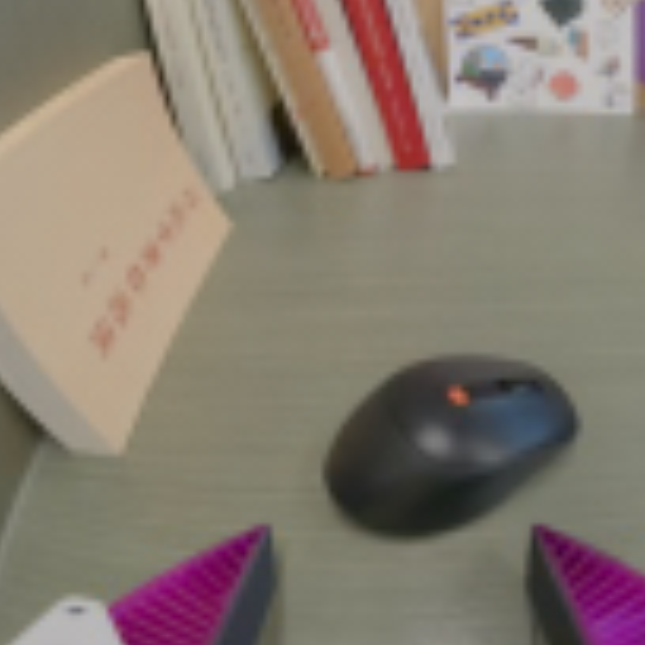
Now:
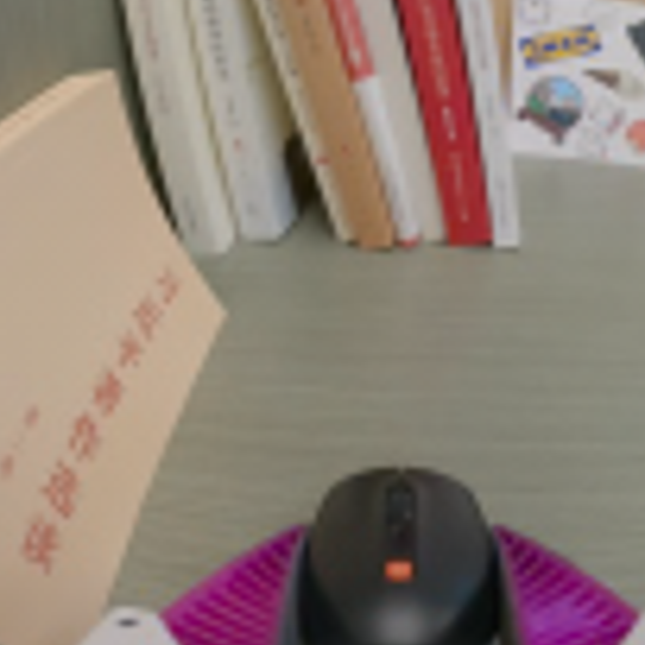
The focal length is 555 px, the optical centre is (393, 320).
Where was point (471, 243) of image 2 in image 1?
[414, 168]
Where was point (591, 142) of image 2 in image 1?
[519, 95]
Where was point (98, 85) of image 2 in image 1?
[134, 63]
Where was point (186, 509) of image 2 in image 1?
[206, 334]
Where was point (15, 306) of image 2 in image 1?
[95, 186]
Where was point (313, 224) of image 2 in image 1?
[296, 169]
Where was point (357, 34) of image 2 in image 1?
[315, 20]
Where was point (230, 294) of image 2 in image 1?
[236, 213]
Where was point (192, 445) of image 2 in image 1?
[210, 300]
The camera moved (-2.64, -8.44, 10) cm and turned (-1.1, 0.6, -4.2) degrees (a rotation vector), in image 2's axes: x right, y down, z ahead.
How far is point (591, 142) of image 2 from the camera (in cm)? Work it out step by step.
In image 1: (519, 95)
Lens distortion: too large to triangulate
Depth by eye ≈ 45.1 cm
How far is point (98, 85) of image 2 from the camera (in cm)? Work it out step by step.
In image 1: (134, 63)
Lens distortion: too large to triangulate
Depth by eye ≈ 20.6 cm
